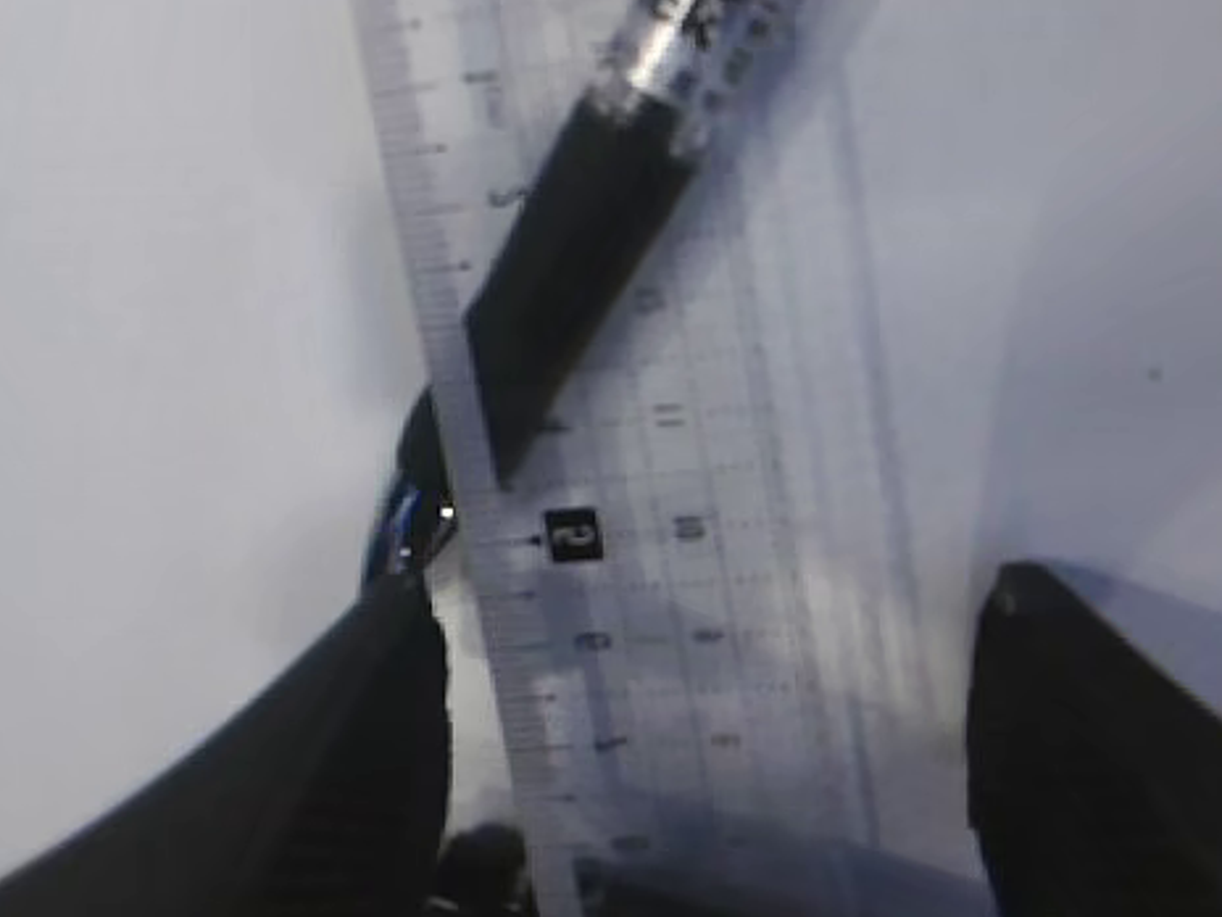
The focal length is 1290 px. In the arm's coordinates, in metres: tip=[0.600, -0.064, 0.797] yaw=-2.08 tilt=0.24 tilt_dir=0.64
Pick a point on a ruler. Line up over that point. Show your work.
Ruler: at (696, 667)
Where the gripper would land: (703, 605)
Offset right in the image: about 0.000 m
Offset up in the image: about -0.004 m
Image right, in the arm's axes = (cos(yaw), sin(yaw)) = (cos(-2.08), sin(-2.08)) = (-0.487, -0.873)
Image up, in the arm's axes = (-sin(yaw), cos(yaw)) = (0.873, -0.487)
Move = offset right * image right + offset up * image up = 0.000 * (-0.487, -0.873) + (-0.004) * (0.873, -0.487) = (-0.003, 0.002) m
Goal = tip + move = (0.600, -0.064) + (-0.003, 0.002) = (0.597, -0.062) m
Length of the move = sqrt((-0.003)^2 + 0.002^2) = 0.004 m
Lined up to begin with (within 0.02 m)? 0.004 < 0.02, so yes
